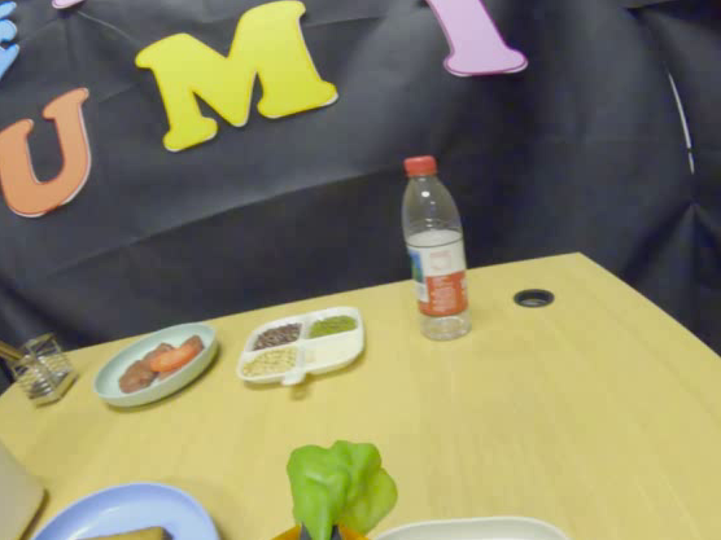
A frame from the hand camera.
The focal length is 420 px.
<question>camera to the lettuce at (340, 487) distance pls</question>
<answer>The depth is 5.3 inches.</answer>
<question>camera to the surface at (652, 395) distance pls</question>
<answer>The depth is 11.7 inches.</answer>
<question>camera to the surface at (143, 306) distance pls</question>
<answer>The depth is 32.7 inches.</answer>
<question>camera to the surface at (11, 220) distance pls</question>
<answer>The depth is 29.4 inches.</answer>
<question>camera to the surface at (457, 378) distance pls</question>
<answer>The depth is 15.6 inches.</answer>
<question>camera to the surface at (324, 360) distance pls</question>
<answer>The depth is 18.5 inches.</answer>
